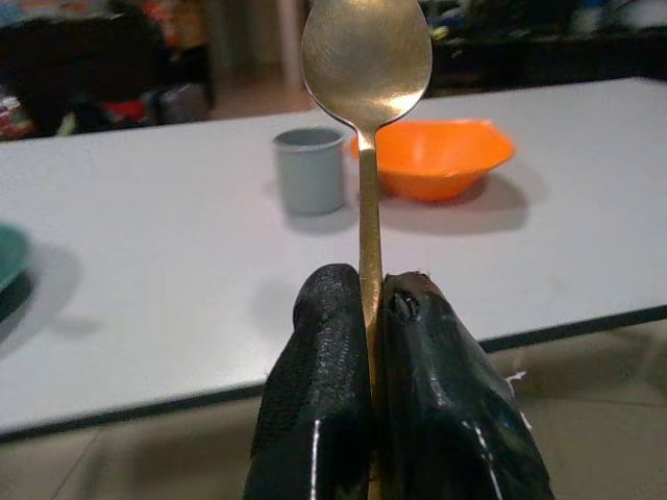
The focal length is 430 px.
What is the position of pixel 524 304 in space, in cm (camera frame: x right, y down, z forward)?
(14.7, 4.3, 32.9)

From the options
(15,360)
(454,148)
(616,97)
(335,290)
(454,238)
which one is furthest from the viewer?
(616,97)

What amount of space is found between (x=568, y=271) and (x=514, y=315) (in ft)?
0.268

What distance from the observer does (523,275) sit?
1.179 ft

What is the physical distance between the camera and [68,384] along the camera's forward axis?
0.942 feet

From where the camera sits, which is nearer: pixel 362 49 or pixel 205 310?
pixel 362 49

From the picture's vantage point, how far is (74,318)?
13.65 inches

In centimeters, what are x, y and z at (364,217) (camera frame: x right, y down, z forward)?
(0.7, -0.9, 11.2)

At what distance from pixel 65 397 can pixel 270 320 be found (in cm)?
14.5

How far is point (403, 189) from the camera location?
1.536ft

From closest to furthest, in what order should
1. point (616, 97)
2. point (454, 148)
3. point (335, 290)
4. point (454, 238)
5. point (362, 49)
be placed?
1. point (335, 290)
2. point (362, 49)
3. point (454, 238)
4. point (454, 148)
5. point (616, 97)

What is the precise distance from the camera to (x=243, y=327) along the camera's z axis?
32.7 cm

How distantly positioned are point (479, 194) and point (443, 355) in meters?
0.458

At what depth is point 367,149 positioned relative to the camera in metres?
0.123

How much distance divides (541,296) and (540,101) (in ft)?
2.235

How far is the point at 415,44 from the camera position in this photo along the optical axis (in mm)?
127

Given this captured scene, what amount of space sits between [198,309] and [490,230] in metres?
0.286

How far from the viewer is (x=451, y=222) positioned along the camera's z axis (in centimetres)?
44.2

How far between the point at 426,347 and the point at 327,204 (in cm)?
40.7

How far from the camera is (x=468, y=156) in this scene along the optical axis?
521mm

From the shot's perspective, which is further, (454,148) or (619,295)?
(454,148)

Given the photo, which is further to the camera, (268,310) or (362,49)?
(268,310)

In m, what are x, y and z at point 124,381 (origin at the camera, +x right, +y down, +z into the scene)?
(-0.144, 0.090, 0.288)
